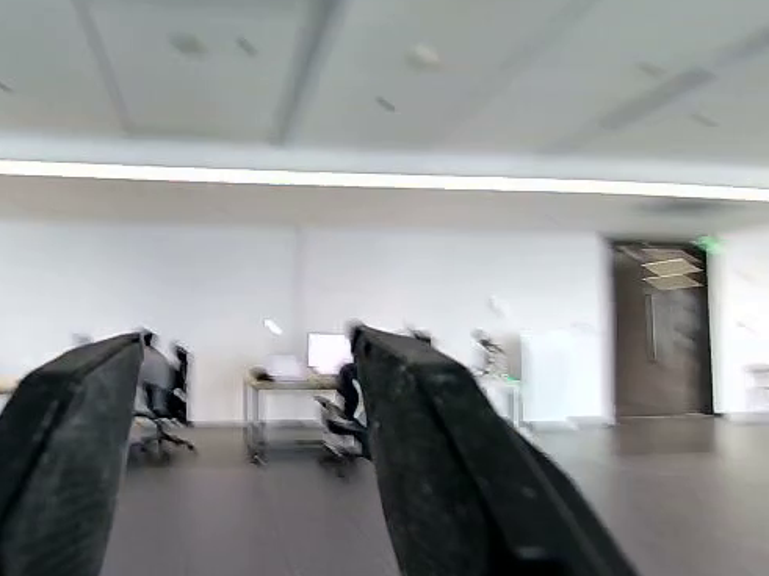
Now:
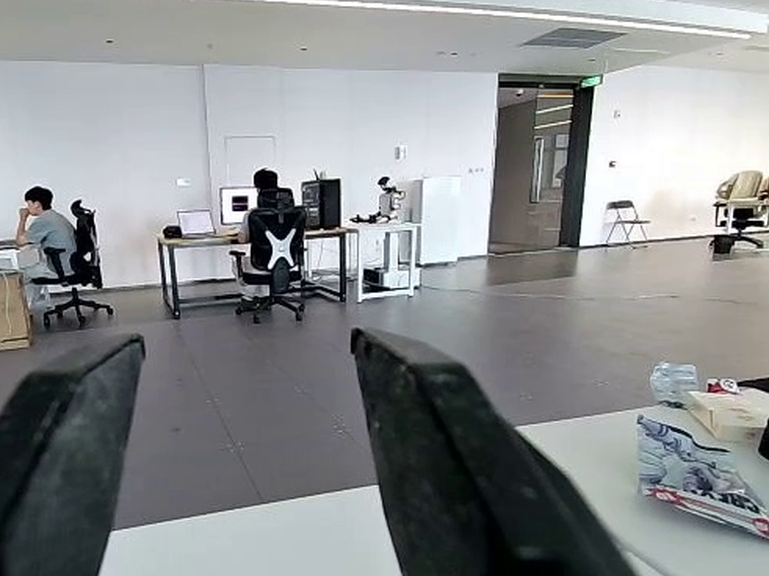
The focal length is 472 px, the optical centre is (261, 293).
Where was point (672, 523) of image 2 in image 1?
out of view
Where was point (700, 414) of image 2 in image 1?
out of view
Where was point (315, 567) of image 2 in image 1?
out of view
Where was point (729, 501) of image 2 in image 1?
out of view
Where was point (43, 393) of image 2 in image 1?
on the gripper
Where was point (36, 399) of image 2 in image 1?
on the gripper
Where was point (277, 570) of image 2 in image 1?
out of view
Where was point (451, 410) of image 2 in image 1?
on the gripper
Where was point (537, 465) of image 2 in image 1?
on the gripper
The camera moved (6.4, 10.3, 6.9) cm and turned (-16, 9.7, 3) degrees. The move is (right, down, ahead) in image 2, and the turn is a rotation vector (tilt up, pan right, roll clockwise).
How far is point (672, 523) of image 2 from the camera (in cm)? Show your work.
Match in image 1: out of view, so can't triangulate
Depth ≈ 38.9 cm
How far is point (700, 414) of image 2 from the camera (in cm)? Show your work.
Match in image 1: out of view, so can't triangulate
Depth ≈ 53.1 cm
